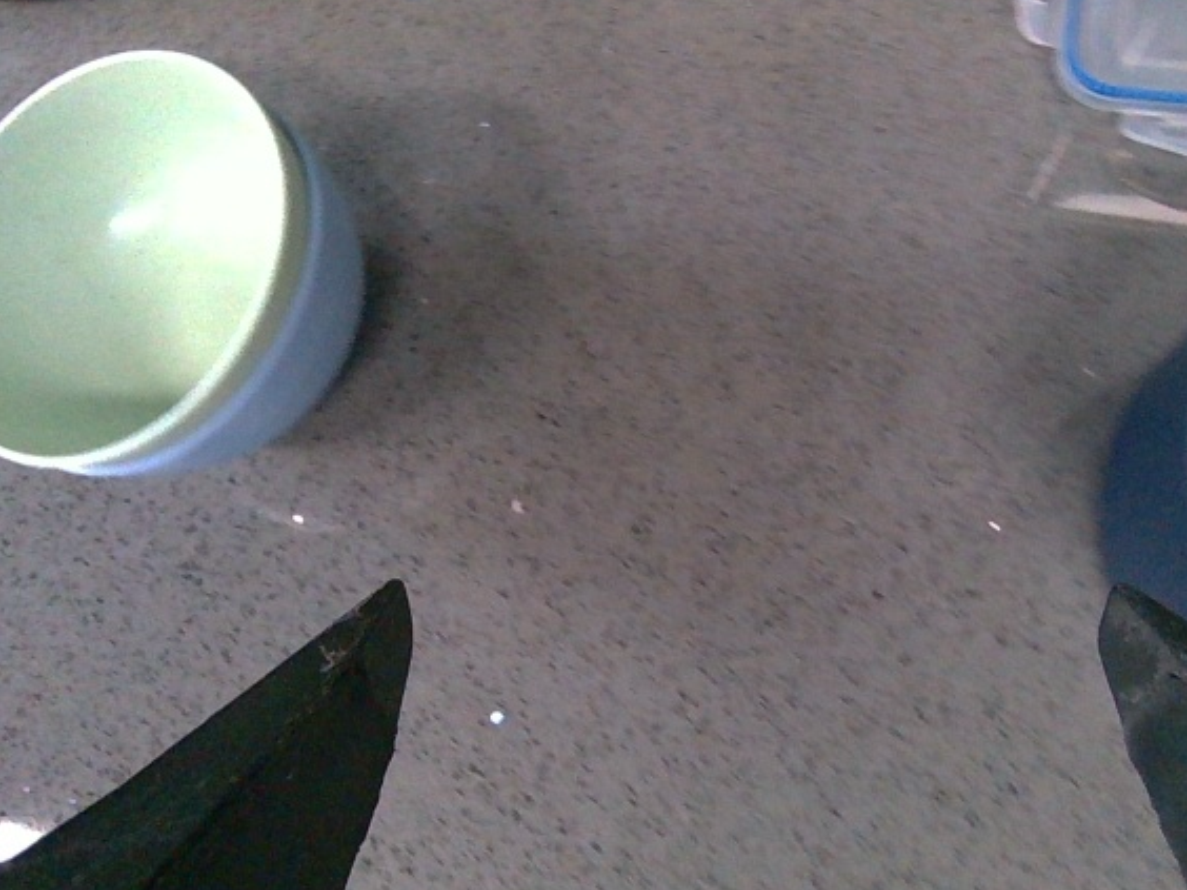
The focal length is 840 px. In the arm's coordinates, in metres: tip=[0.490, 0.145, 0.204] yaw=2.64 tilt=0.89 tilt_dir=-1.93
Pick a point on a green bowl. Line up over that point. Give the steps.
Green bowl: pixel (148, 179)
Spot straight below the gripper: (787, 682)
Error right in the image ≈ -0.222 m
Error up in the image ≈ 0.169 m
Image right, in the arm's axes = (cos(yaw), sin(yaw)) = (cos(2.64), sin(2.64)) = (-0.877, 0.481)
Image up, in the arm's axes = (-sin(yaw), cos(yaw)) = (-0.481, -0.877)
Move = error right × image right + error up × image up = -0.222 × (-0.877, 0.481) + 0.169 × (-0.481, -0.877) = (0.113, -0.255) m
Target = tip + move = (0.490, 0.145) + (0.113, -0.255) = (0.603, -0.110) m
Distance to move = √(0.113² + (-0.255)²) = 0.279 m
Already lined up (within 0.02 m)? 0.279 ≥ 0.02, so no
